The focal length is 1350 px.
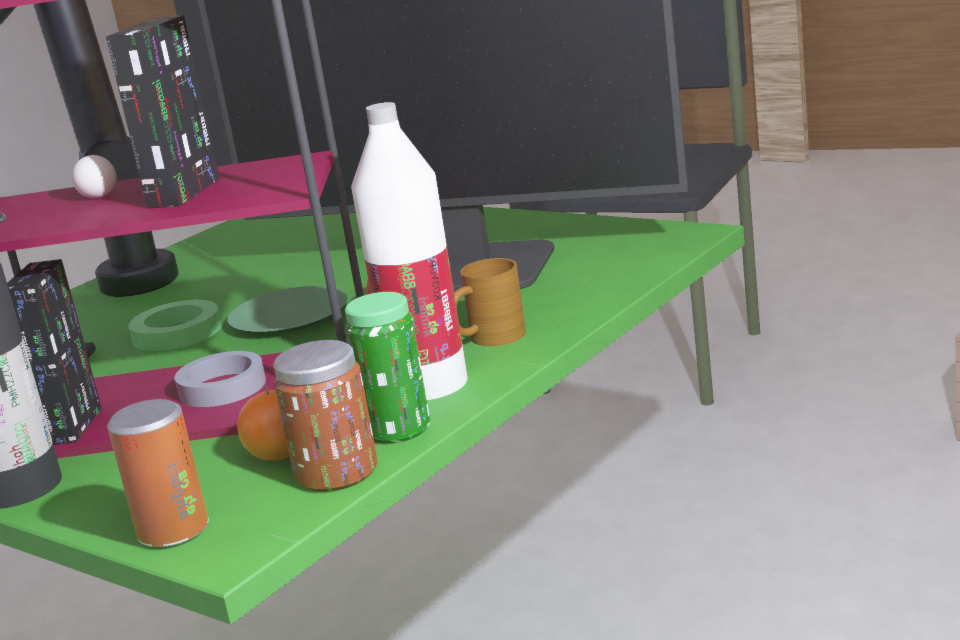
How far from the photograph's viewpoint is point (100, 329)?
180.7 cm

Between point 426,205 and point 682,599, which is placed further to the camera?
point 682,599

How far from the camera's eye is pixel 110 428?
1.188 m

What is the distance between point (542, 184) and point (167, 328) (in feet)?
1.677

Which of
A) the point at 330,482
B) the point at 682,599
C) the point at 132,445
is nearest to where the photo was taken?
the point at 132,445

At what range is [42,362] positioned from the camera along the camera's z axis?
1.410 metres

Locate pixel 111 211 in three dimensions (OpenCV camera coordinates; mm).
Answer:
(-383, -113, 1402)

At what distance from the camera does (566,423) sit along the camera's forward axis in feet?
9.450

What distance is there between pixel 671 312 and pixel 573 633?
1364mm

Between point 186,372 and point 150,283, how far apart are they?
43.4 centimetres

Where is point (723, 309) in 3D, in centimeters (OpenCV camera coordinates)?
(60.5, -2.6, 335.1)

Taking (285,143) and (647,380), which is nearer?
(285,143)

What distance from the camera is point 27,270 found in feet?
4.704

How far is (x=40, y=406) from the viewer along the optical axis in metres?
1.356

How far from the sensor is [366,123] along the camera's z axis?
176.9cm

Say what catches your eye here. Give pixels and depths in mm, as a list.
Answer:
- bottle (409, 245): 1380 mm
- ball (94, 176): 1436 mm

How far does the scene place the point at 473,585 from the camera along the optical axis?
2340 mm

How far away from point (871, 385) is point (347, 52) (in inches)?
61.54
